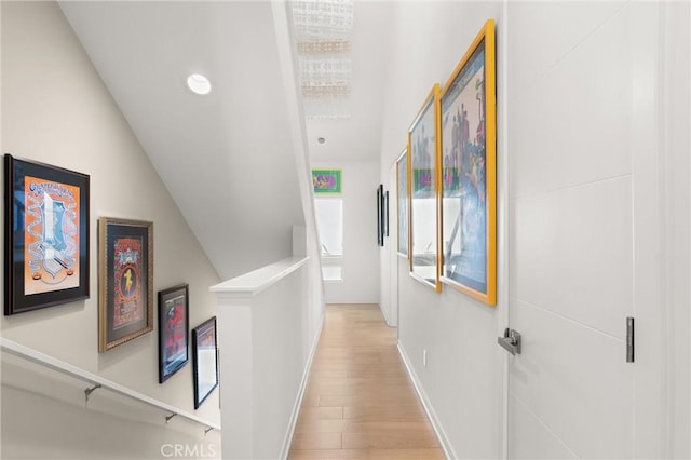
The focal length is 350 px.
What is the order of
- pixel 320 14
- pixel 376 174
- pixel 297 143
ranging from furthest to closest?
pixel 376 174 → pixel 320 14 → pixel 297 143

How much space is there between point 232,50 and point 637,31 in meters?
1.88

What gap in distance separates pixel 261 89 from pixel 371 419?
7.47 ft

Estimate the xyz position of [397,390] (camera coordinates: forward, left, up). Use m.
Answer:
(2.77, -0.42, -1.27)

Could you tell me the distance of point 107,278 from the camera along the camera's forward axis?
2250 millimetres

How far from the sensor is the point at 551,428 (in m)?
0.98

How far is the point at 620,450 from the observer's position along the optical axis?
2.40 ft

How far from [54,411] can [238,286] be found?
4.43ft

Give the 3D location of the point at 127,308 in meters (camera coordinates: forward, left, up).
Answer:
(2.44, 1.52, -0.55)

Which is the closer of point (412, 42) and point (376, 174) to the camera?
point (412, 42)

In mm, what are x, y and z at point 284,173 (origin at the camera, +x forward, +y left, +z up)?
(2740, 479, 445)

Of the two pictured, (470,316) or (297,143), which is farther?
(297,143)

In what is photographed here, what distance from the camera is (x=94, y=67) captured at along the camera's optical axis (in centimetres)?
215

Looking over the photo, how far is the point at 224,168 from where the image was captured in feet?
8.95

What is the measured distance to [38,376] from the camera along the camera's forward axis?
67.5 inches

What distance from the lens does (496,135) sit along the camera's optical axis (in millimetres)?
1319

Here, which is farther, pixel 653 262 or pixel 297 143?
pixel 297 143

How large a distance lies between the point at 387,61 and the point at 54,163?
3.89 metres

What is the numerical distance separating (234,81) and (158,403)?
2.19 meters

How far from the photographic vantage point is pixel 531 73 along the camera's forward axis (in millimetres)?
1088

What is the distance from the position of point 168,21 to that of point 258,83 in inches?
21.4

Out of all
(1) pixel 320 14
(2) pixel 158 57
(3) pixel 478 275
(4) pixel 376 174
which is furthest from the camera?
(4) pixel 376 174

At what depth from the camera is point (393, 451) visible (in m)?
2.03
